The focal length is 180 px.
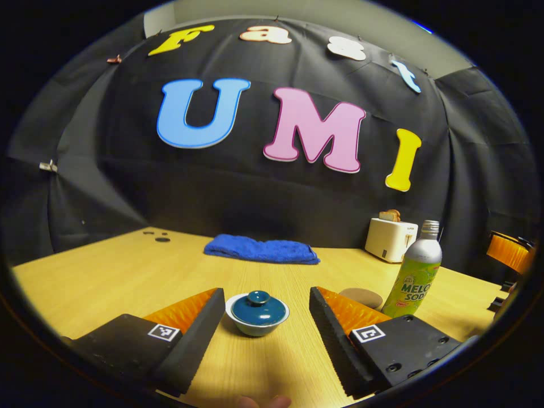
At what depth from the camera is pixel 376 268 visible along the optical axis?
0.436 m

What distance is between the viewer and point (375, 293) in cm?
27.6

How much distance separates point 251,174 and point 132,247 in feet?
1.479

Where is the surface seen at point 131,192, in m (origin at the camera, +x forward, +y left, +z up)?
(0.537, 0.543, 0.052)

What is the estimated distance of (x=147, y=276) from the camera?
0.839 ft

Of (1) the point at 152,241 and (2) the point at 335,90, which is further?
(2) the point at 335,90

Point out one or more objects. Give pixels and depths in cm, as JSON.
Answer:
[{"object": "towel", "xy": [260, 251], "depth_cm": 51.3}, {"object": "bottle", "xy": [413, 272], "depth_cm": 14.9}, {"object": "coaster", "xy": [360, 297], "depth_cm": 26.6}, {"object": "cup", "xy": [257, 317], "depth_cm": 14.9}]

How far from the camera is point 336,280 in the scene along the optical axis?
361mm

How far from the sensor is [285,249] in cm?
55.3

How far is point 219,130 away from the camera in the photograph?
1.732 feet

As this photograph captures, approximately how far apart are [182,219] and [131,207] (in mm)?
241

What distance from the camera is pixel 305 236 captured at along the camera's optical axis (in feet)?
2.096

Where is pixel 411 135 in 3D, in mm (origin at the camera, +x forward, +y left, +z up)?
(544, -599, 336)

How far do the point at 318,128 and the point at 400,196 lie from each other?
0.464 m

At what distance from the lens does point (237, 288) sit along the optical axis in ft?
0.976

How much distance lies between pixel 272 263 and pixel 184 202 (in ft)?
1.250

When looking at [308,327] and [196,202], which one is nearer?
[308,327]
